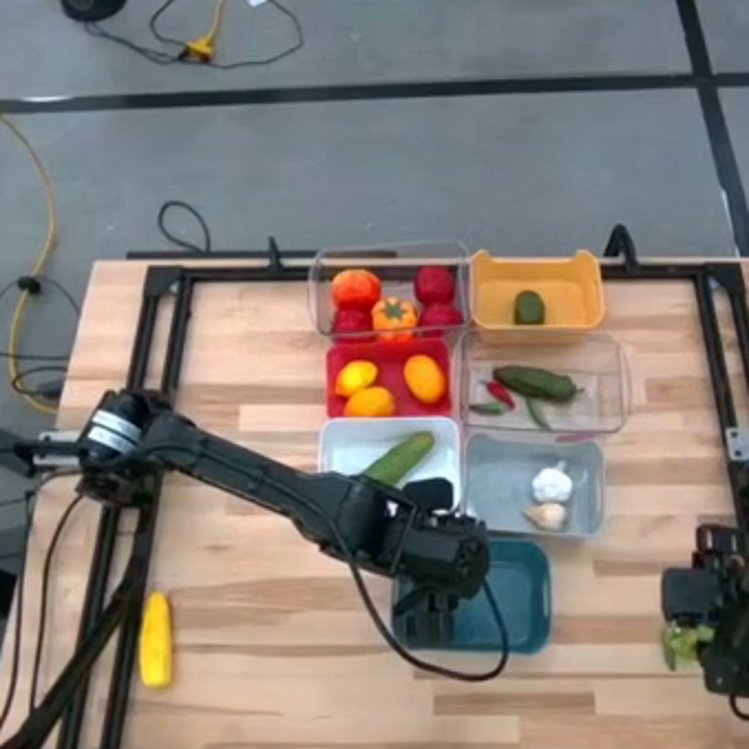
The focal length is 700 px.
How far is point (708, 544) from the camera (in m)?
0.787
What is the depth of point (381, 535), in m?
0.703
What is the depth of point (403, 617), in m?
0.772
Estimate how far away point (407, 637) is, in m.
0.760
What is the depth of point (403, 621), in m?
0.770
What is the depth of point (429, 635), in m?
0.750
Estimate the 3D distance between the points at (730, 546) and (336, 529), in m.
0.447
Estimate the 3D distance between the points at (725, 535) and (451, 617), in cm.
32.1
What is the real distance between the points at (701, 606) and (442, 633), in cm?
26.9
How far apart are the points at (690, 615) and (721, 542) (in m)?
0.096
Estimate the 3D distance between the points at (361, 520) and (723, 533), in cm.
42.2
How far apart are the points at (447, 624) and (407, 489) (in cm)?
16.1
